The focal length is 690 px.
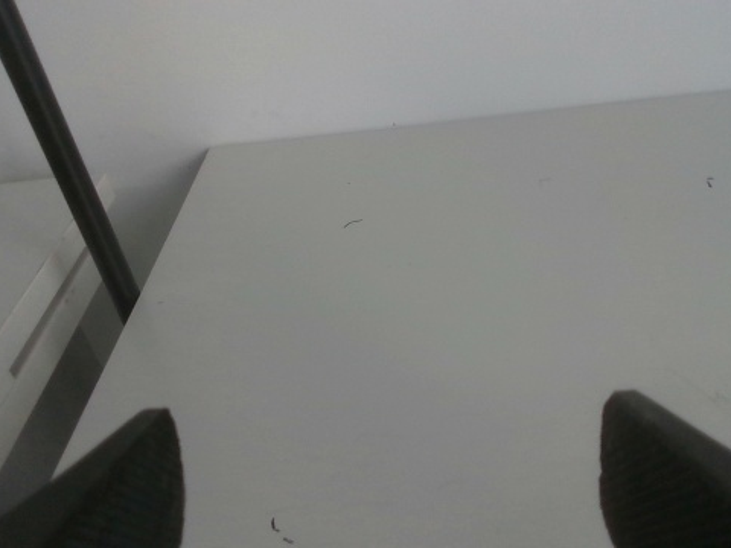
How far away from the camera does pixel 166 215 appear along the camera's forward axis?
0.71 metres

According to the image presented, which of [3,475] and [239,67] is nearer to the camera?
[3,475]

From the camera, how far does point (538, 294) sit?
0.42m

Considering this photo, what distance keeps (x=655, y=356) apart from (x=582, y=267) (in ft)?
0.29

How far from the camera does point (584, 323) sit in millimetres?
396

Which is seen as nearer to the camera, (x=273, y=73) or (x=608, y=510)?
(x=608, y=510)

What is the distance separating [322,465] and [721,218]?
0.31 meters

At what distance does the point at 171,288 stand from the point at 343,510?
0.23m

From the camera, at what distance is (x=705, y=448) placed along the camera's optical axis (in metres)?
0.09

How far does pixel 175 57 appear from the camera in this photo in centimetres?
60.9

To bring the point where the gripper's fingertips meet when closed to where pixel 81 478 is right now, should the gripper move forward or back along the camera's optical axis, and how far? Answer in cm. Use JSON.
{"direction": "back", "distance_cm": 2.8}

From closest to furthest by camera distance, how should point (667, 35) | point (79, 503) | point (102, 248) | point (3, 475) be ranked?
point (79, 503)
point (102, 248)
point (3, 475)
point (667, 35)

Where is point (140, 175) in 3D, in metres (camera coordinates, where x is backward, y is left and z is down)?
(-0.682, 0.220, -0.097)

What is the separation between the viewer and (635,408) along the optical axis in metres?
0.11

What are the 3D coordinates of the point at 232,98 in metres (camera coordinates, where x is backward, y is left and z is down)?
(-0.629, 0.121, -0.160)

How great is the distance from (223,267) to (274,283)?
0.166ft

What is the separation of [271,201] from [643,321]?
0.31 m

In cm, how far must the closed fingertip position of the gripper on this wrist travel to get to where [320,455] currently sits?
23.6

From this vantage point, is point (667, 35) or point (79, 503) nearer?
point (79, 503)

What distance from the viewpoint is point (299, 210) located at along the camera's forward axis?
0.55 meters

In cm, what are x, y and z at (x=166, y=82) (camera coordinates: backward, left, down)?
(-62.3, 17.8, -17.1)

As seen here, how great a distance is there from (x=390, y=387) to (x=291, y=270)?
14.0 centimetres

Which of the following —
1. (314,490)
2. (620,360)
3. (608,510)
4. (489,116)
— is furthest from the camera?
(489,116)

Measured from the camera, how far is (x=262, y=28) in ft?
1.94

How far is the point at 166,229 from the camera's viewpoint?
28.23 inches

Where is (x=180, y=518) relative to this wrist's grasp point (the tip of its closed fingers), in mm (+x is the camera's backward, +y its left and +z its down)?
(-1, 37, 11)

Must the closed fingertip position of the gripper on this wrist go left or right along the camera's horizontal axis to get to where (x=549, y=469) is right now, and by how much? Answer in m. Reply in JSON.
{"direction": "right", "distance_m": 0.079}
